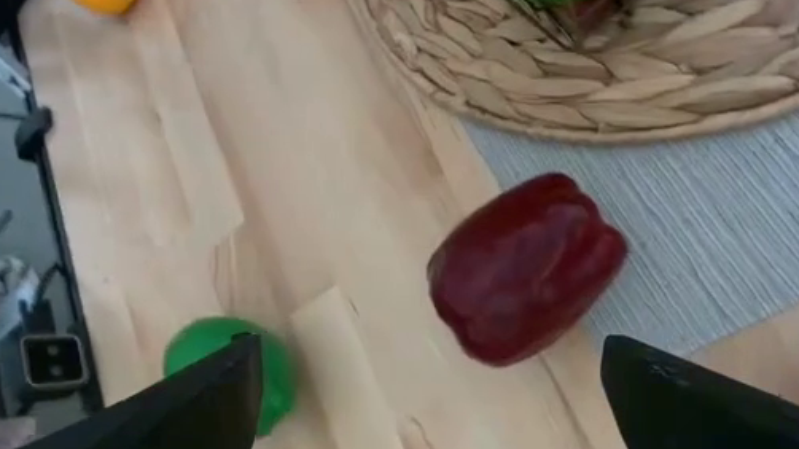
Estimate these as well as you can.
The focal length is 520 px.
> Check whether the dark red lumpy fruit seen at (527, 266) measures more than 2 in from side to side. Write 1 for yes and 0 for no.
1
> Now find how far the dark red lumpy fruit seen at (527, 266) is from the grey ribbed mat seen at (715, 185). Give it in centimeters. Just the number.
10
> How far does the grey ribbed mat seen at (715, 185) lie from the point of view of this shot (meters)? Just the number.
0.23
